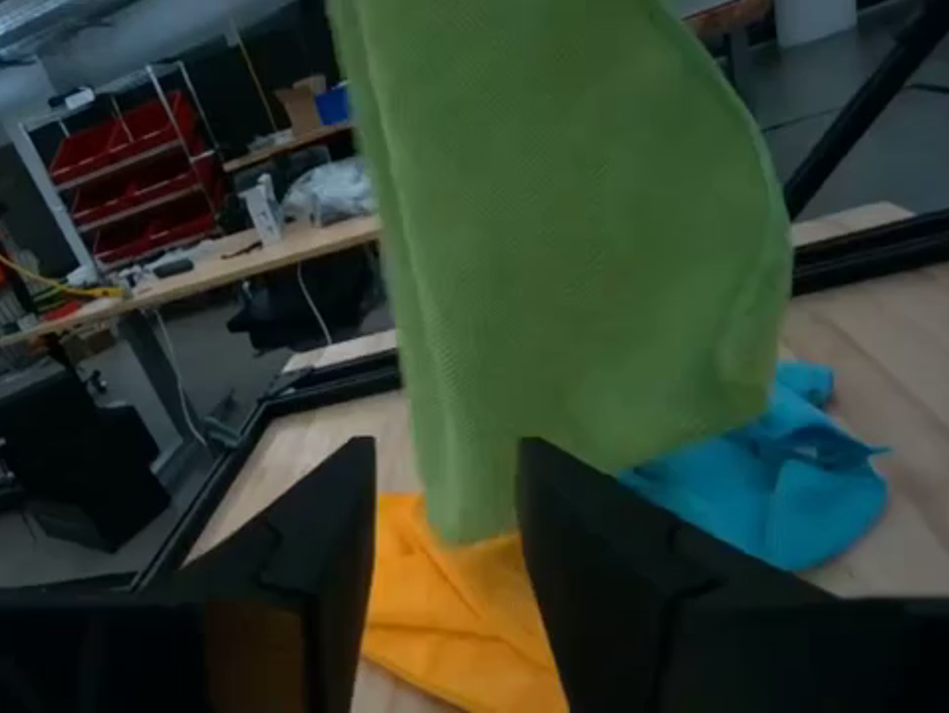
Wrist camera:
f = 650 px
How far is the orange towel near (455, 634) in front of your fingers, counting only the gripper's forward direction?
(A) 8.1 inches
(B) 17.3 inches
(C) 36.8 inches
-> (A)
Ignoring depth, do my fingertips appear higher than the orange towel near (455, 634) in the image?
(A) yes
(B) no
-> (A)
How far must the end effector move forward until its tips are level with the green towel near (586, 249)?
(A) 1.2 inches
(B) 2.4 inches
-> (B)
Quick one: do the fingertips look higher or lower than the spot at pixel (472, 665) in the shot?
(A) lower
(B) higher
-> (B)
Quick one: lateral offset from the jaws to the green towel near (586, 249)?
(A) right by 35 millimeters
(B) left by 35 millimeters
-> (A)
